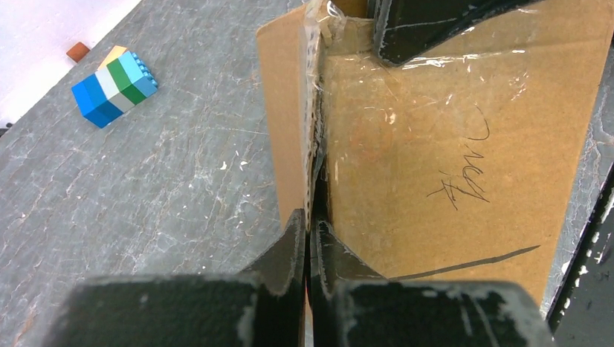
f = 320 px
Q: camera to pixel x=429, y=123 distance pls
Use meters. Tell me briefly.
A: Roughly 0.108 m from the viewpoint.
Q: Looking at this photo, what's the depth of pixel x=95, y=224 in meters? Tell me briefly.
A: About 0.393 m.
Q: What's the camera's distance to pixel x=118, y=26 in meters? Tell me briefly.
A: About 0.544 m.
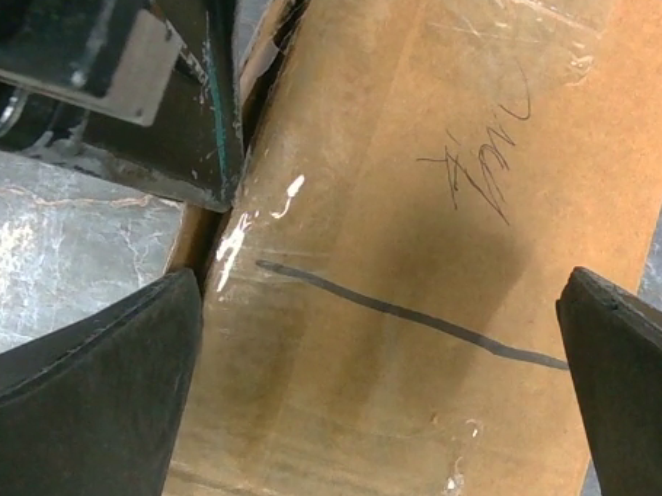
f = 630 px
Q: camera to pixel x=421, y=424 distance pls
Use meters. Tell me briefly.
A: Roughly 0.157 m from the viewpoint.
Q: Looking at this photo, what's the depth of pixel x=95, y=170 in meters? Tell me briefly.
A: About 0.085 m.
Q: What's the camera's distance to pixel x=419, y=143 in meters? Tell me briefly.
A: About 0.155 m.
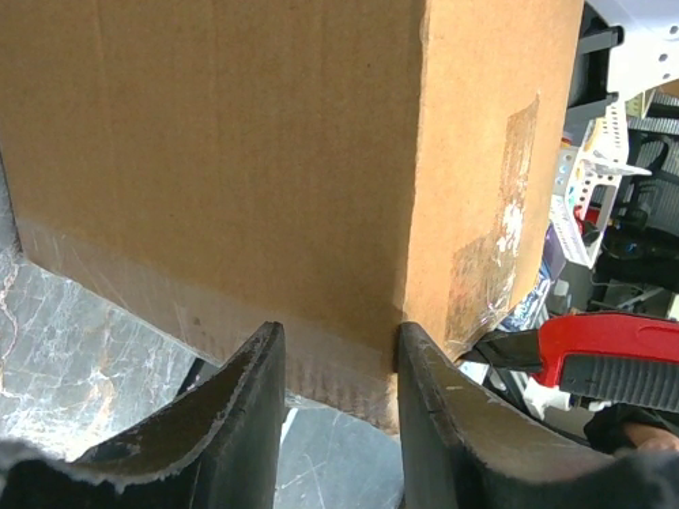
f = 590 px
Q: camera to pixel x=100, y=104 distance pls
Use meters. Tell me briefly.
A: Roughly 0.187 m from the viewpoint.
Q: Looking at this photo, what's the depth of pixel x=351, y=22 in meters? Tell me briefly.
A: About 0.125 m.
Q: What's the camera's distance to pixel x=225, y=402 in meters? Tell me briefly.
A: About 0.091 m.
